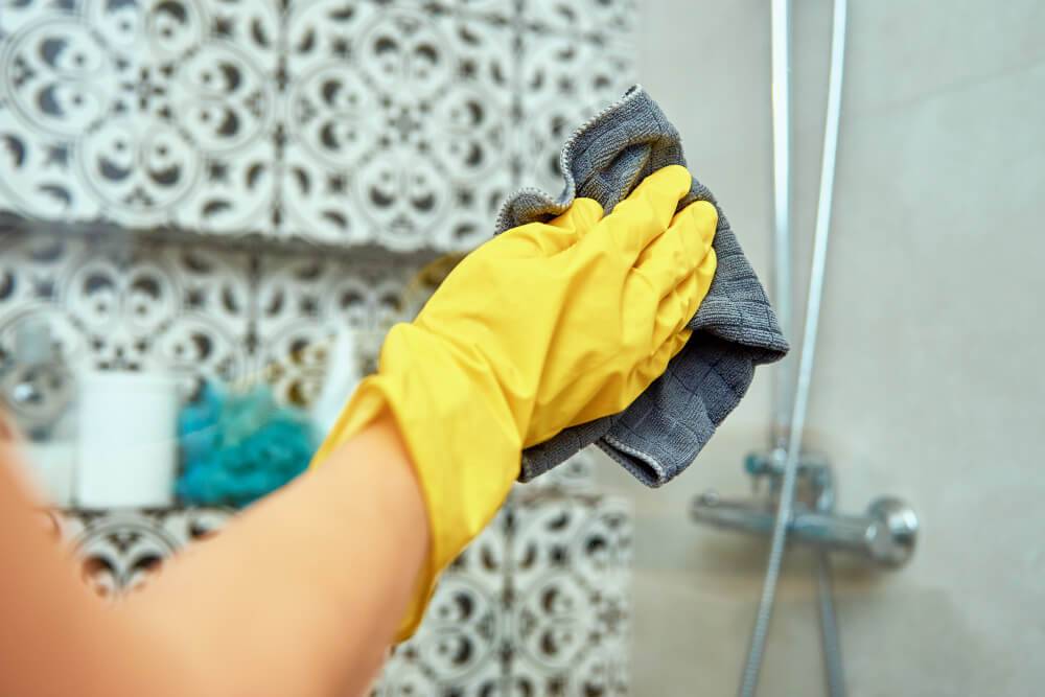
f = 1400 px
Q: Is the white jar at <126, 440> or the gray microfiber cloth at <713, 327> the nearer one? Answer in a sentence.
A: The gray microfiber cloth is closer to the camera.
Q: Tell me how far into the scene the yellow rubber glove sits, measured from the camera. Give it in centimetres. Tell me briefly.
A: Roughly 69.4 centimeters from the viewpoint.
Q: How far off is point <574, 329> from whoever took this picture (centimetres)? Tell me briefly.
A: Close to 71.0 centimeters.
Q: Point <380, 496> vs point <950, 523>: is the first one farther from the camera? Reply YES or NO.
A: NO.
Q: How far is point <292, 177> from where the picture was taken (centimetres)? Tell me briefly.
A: 120.3 centimeters, roughly.
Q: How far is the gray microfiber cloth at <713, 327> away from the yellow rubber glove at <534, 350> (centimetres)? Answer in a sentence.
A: They're about 12.3 centimeters apart.
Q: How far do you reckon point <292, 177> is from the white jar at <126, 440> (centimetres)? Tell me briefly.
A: About 26.9 centimeters.
